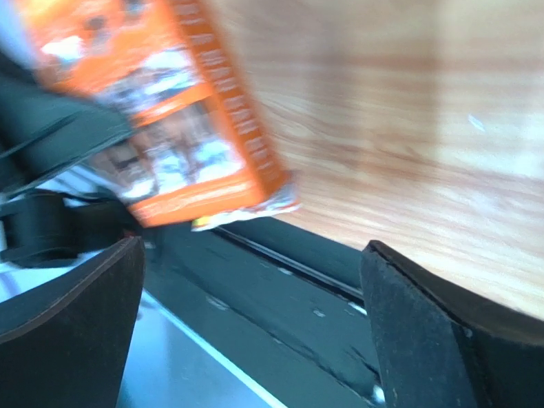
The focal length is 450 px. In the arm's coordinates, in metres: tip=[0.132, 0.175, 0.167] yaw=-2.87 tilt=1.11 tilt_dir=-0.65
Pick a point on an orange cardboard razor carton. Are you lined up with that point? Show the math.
Orange cardboard razor carton: at (108, 3)
Where the gripper would land, going straight down: (468, 208)
Error right in the image ≈ -0.101 m
Error up in the image ≈ 0.105 m
Image right, in the arm's axes = (cos(yaw), sin(yaw)) = (cos(-2.87), sin(-2.87)) = (-0.963, -0.268)
Image up, in the arm's axes = (-sin(yaw), cos(yaw)) = (0.268, -0.963)
Move = error right · image right + error up · image up = -0.101 · (-0.963, -0.268) + 0.105 · (0.268, -0.963) = (0.125, -0.074) m
Target = tip + move = (0.132, 0.175) + (0.125, -0.074) = (0.257, 0.101) m
Length of the move = √(0.125² + (-0.074)²) = 0.145 m
Lined up (within 0.02 m)? 0.145 ≥ 0.02, so no
